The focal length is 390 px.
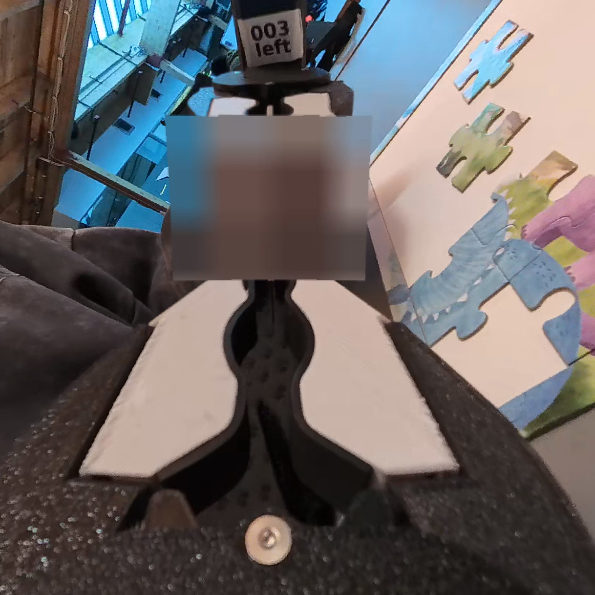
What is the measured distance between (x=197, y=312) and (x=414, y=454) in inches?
2.30

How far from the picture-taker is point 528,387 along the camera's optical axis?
0.480 ft

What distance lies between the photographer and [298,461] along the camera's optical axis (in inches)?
3.04

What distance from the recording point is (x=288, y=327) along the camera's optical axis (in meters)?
0.11

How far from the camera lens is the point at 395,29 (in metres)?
0.51

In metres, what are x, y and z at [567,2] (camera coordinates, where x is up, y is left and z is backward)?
(0.164, -0.149, -0.225)

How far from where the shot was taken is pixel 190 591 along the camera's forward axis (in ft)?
0.15

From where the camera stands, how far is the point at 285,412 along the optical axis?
0.26 metres

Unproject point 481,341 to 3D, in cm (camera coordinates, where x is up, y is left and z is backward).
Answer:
(-1.9, -7.8, -17.4)

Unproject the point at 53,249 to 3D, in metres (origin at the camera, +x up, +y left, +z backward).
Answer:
(0.047, 0.243, -0.375)

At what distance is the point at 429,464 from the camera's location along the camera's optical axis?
67 mm

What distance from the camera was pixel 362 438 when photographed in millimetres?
70

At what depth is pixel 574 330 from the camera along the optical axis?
142 millimetres
